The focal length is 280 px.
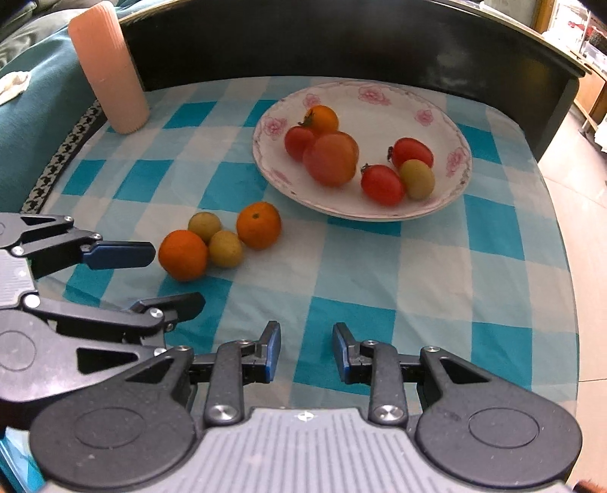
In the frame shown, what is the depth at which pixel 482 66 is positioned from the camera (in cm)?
22.1

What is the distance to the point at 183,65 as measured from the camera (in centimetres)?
30.3

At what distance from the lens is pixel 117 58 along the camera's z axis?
0.20 m

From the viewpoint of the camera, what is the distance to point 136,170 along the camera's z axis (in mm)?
256

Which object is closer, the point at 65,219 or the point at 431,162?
the point at 65,219

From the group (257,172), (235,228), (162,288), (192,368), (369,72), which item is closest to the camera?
(192,368)

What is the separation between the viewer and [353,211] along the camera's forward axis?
0.652 ft

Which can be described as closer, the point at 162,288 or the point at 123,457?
the point at 123,457

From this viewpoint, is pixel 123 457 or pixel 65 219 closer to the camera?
pixel 123 457

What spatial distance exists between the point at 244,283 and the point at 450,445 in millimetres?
166

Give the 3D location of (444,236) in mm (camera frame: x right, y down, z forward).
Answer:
(107, -21, 197)

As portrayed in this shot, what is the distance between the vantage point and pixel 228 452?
44 mm

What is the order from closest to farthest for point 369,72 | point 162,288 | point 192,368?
point 192,368 → point 162,288 → point 369,72

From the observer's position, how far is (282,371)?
0.535 feet

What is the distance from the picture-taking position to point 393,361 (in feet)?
0.28

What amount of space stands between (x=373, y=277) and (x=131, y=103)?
341 millimetres

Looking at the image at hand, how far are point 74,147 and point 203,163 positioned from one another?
0.760 feet

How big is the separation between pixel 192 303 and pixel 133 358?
2.63 inches

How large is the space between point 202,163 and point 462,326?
0.26 m

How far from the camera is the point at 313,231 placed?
8.13 inches

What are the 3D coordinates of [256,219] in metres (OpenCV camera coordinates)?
(-0.032, -0.029, 0.187)

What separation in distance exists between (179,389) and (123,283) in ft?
0.56

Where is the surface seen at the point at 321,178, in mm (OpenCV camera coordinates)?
(12, -63, 204)
